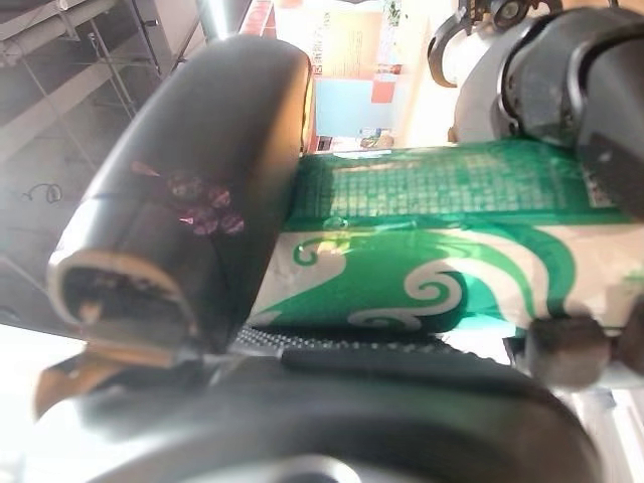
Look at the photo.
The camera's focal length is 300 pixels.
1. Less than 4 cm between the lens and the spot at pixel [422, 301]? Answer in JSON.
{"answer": false}
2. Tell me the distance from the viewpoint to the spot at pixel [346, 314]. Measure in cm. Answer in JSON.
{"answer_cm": 7.7}
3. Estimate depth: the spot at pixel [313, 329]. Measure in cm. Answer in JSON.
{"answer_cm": 7.9}
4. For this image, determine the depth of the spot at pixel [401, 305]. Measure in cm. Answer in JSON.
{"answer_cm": 7.6}
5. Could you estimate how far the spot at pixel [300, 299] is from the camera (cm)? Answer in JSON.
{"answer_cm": 7.6}
